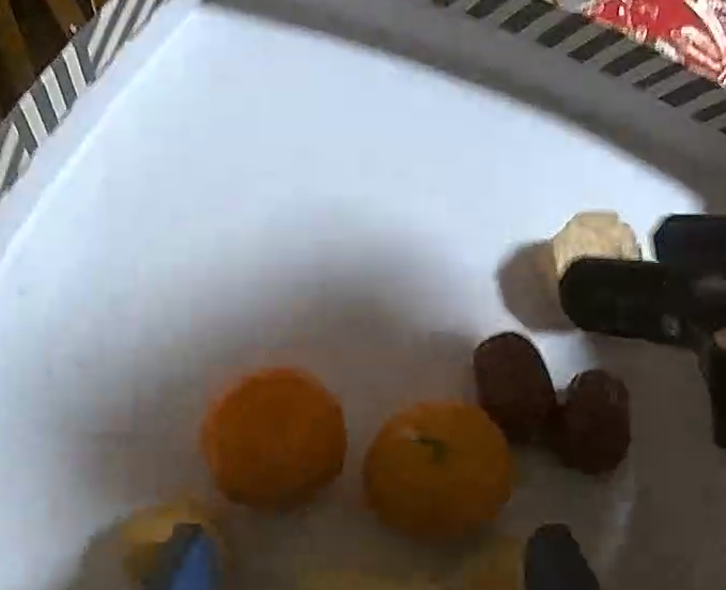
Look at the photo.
### What's the camera depth reading for the spot at x=683, y=541? Answer in a sentence.
That's 0.156 m.

### Would you say the spot at x=503, y=115 or the spot at x=142, y=340 is farther from the camera? Answer in a sentence.
The spot at x=503, y=115 is farther.

### Compute the depth of the spot at x=460, y=541 in camera coordinates. Answer in a sentence.
It's 0.152 m away.

